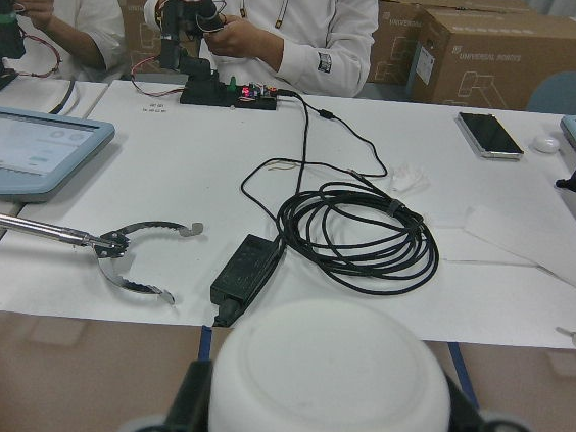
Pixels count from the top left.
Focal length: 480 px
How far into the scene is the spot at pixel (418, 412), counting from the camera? About 10.2 cm.
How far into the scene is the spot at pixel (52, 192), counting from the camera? About 67.5 cm.
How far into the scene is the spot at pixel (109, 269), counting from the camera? About 58.7 cm.
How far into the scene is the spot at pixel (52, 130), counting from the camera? About 78.8 cm.
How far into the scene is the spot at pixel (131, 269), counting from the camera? About 60.5 cm.
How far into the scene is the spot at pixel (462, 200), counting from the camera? About 78.1 cm.
